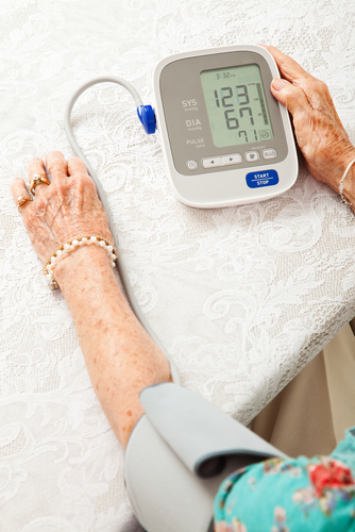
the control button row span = 0.088 m
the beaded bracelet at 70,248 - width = 0.064 m
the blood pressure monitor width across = 0.125 m
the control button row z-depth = 0.617 m
